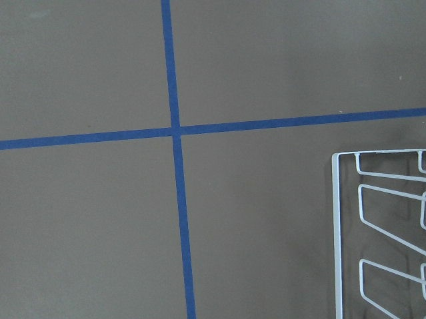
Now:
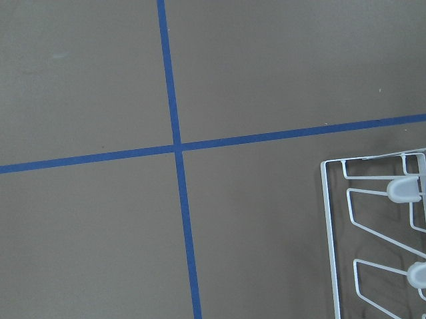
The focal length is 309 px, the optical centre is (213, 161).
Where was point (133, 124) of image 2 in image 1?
[125, 101]
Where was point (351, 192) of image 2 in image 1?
[363, 189]
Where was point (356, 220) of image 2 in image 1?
[365, 218]
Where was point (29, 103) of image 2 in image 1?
[1, 70]
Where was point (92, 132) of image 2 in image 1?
[76, 108]
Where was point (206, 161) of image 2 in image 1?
[207, 148]
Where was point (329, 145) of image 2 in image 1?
[342, 136]
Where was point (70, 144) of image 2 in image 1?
[50, 122]
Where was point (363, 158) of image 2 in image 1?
[378, 151]
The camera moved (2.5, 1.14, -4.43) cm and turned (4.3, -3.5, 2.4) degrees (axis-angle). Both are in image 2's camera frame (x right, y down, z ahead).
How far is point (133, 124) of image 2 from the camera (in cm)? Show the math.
Match in image 1: (125, 101)
Lens distortion: small
Without the rotation = (125, 101) rotated by (-4.3, 3.5, -2.4) degrees = (144, 129)
Shift in x = 144 - 133 = 11 px
Pixels from centre = 144 - 213 = -69 px
Depth = (focal length × move right - pixels from centre × move ahead) / shift = (309 × 2.5 - (-69) × (-4.43)) / 11 = (772.5 - 305.67) / 11 = 466.83 / 11 = 42.4 cm
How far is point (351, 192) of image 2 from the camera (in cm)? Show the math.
Match in image 1: (363, 189)
Lens distortion: small
Without the rotation = (363, 189) rotated by (-4.3, 3.5, -2.4) degrees = (390, 207)
Shift in x = 390 - 351 = 39 px
Pixels from centre = 390 - 213 = 177 px
Depth = (focal length × move right - pixels from centre × move ahead) / shift = (309 × 2.5 - 177 × (-4.43)) / 39 = (772.5 - (-784.11)) / 39 = 1556.61 / 39 = 39.9 cm
